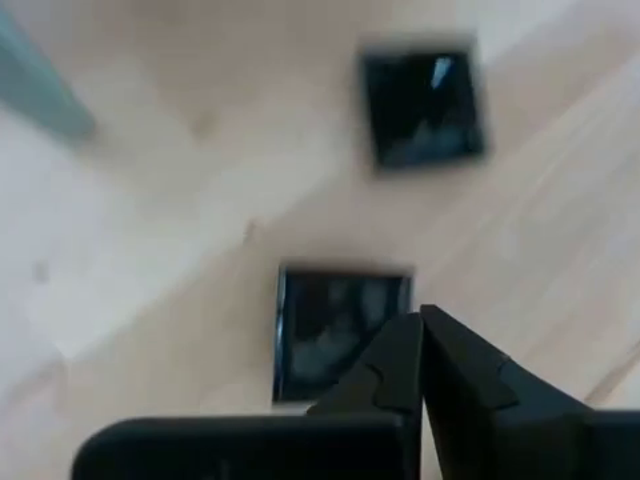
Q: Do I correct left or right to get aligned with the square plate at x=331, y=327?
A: Left, as far as I can tell.
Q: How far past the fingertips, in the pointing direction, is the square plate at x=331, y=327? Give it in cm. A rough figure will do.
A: 7 cm in the pointing direction.
